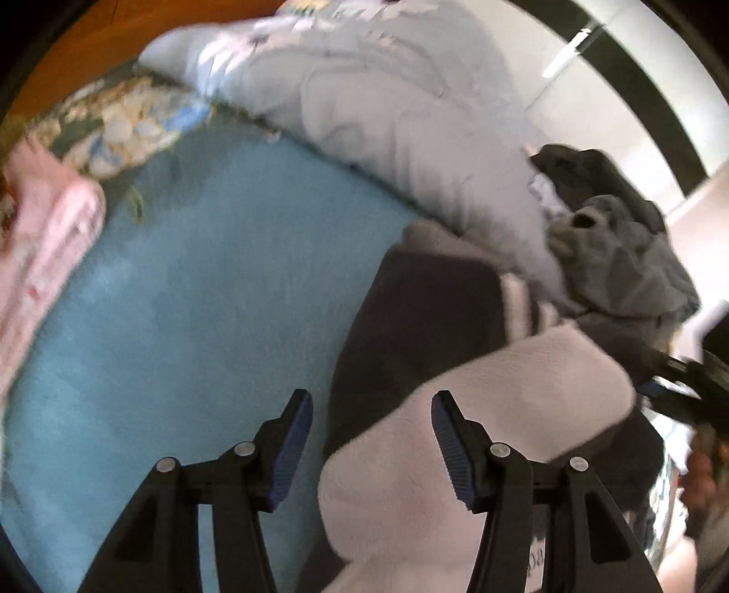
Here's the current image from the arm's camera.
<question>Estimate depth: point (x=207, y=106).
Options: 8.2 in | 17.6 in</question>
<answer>8.2 in</answer>
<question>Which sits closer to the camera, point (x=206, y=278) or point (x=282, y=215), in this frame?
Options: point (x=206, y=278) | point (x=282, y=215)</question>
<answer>point (x=206, y=278)</answer>
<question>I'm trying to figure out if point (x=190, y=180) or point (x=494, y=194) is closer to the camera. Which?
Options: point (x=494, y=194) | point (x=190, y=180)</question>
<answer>point (x=190, y=180)</answer>
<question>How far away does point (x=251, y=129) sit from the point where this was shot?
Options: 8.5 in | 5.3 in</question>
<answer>8.5 in</answer>
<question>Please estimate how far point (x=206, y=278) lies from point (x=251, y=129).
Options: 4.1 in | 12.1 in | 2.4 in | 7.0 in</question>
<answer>7.0 in</answer>
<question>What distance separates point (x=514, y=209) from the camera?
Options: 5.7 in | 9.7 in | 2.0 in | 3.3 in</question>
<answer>9.7 in</answer>
